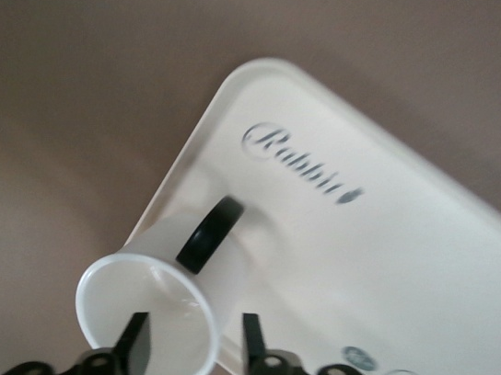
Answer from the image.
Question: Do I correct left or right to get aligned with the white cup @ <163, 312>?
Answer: Left.

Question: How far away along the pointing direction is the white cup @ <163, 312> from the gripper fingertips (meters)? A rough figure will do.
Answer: 0.11 m.

